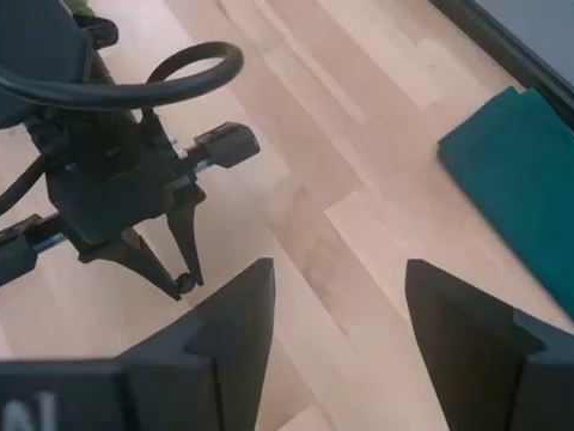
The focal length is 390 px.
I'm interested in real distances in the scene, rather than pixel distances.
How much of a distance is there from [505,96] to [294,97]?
204mm

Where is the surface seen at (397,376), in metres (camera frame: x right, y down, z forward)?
(0.087, 0.126, 0.299)

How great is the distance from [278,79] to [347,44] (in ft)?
0.28

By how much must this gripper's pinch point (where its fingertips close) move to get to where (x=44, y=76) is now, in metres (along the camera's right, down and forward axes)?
(-0.114, -0.074, 0.053)

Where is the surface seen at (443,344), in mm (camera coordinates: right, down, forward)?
(33, 28, 81)

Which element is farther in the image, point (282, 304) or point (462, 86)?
point (462, 86)

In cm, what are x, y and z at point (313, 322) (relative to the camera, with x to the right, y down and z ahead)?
(2.3, 8.8, 32.0)

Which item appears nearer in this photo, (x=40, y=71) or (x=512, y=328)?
(x=512, y=328)

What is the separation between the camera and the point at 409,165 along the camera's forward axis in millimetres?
357

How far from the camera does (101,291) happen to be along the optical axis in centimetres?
34.7

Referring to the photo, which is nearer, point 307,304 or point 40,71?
point 40,71

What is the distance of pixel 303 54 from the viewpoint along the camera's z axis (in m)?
0.41

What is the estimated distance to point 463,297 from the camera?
0.07 metres

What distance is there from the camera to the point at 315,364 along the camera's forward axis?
1.014 ft

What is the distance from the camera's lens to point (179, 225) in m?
0.27

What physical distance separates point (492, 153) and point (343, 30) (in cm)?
20.4

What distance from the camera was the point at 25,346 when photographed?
33.8 centimetres

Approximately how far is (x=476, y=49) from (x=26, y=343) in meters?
0.50

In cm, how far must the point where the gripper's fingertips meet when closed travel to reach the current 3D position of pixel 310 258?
23.1

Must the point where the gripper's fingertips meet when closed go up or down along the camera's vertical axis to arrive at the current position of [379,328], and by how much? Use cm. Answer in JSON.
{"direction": "down", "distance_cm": 7.3}

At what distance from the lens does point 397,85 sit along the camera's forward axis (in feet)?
1.27

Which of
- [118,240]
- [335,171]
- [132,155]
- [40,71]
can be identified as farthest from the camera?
[335,171]

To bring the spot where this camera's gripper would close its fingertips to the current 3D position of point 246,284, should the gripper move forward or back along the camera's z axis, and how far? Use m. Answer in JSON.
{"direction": "back", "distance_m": 0.022}

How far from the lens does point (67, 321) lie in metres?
0.34

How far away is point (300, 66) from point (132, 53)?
185 millimetres

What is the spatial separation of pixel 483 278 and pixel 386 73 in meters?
0.22

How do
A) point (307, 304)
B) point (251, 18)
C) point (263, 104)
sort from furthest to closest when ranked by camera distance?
point (251, 18)
point (263, 104)
point (307, 304)
